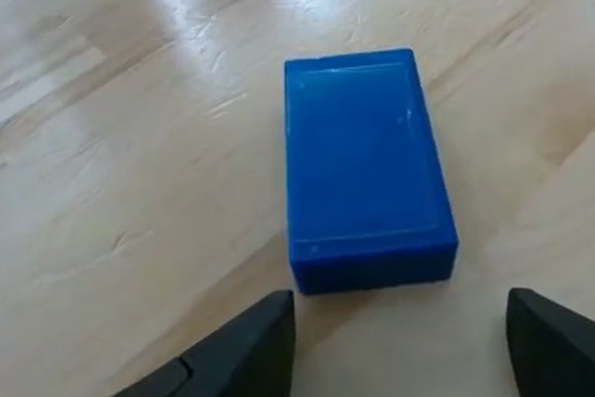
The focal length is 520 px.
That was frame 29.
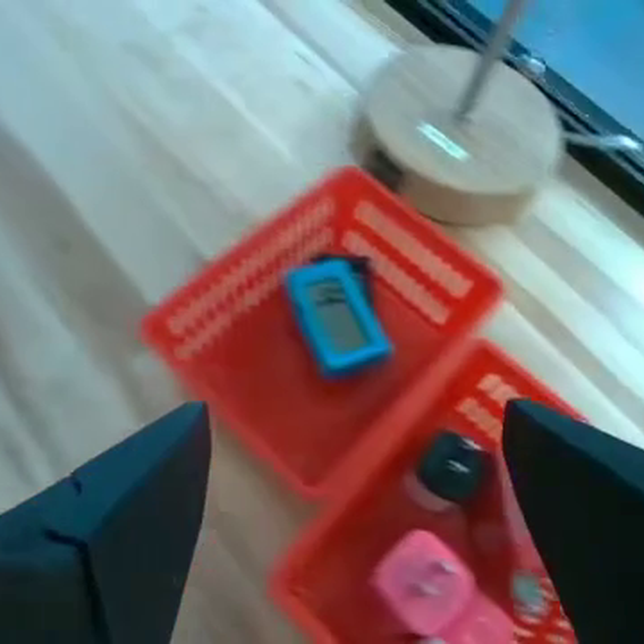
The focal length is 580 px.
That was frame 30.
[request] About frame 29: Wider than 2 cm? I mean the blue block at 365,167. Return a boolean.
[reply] true
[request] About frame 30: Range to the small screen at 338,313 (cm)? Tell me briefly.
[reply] Close to 29.7 cm.
